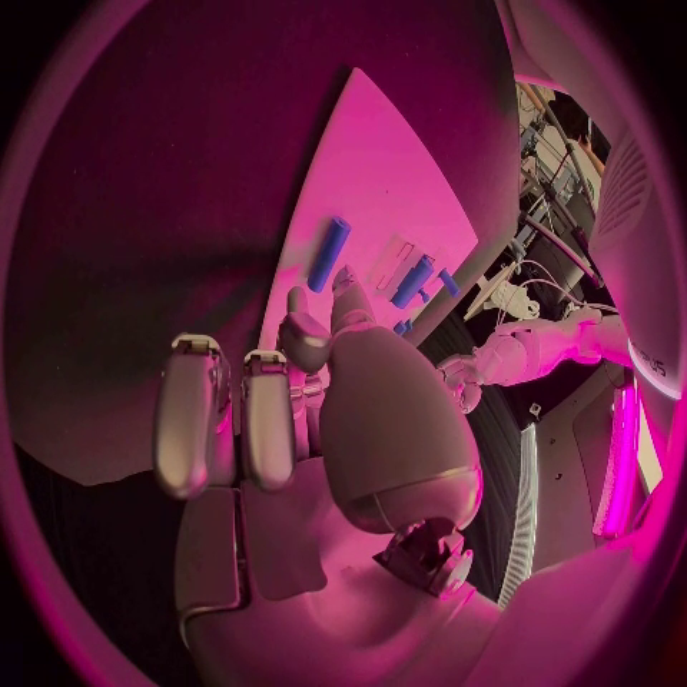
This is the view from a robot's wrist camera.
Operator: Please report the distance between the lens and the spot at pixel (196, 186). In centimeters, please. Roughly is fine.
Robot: ~7 centimeters.
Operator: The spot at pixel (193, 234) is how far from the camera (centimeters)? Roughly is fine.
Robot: ~8 centimeters.
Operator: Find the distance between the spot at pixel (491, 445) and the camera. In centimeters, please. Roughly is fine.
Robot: ~133 centimeters.
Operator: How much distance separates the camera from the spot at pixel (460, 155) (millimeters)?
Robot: ~131 millimeters.
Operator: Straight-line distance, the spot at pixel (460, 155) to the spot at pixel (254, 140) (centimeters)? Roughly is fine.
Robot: ~18 centimeters.
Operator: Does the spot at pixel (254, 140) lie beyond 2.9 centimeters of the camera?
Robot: Yes.
